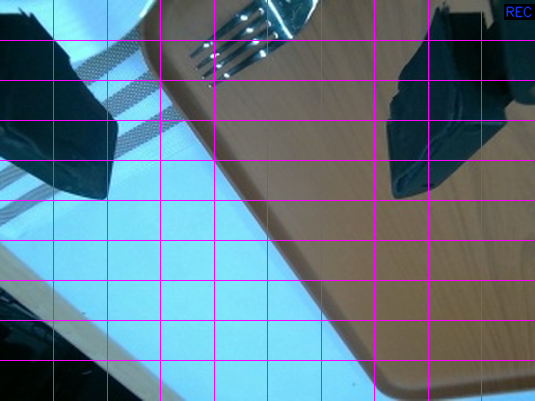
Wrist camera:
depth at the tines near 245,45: 19cm.
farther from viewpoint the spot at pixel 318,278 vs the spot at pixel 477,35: The spot at pixel 318,278.
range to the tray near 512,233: 22cm.
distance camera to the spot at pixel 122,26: 17cm.
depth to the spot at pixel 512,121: 18cm.
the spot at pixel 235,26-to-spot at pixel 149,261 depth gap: 12cm.
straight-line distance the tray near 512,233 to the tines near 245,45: 20cm.
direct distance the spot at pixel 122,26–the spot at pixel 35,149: 12cm.
